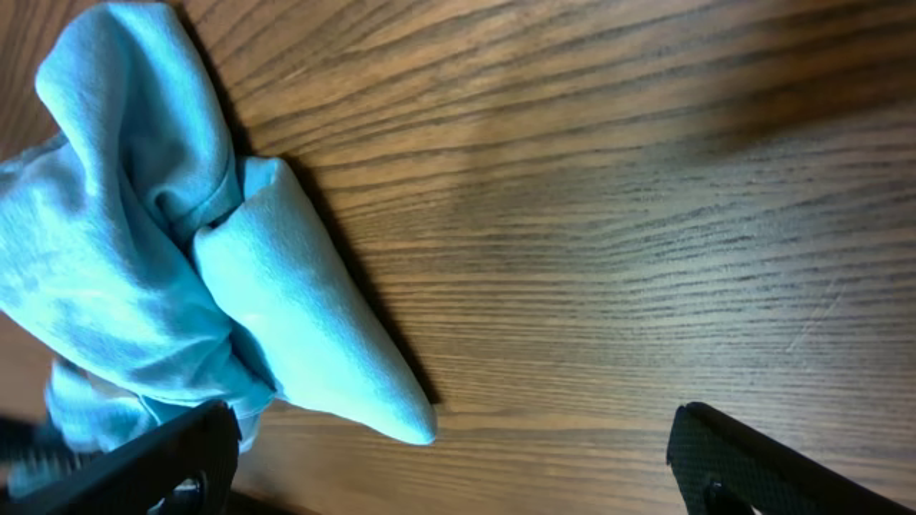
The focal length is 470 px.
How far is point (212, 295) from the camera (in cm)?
19.5
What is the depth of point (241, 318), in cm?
19.5
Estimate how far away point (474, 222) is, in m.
0.16
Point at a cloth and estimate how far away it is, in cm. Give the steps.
Position in the image: (176, 281)
Opposite edges: (54, 348), (306, 198)
Span in pixels = √((306 − 54)² + (348 − 198)²) = 293 px
True span ≈ 12.0 cm
Distance = focal length × true span / span in pixels = 470 × 12.0 / 293 = 19.2 cm
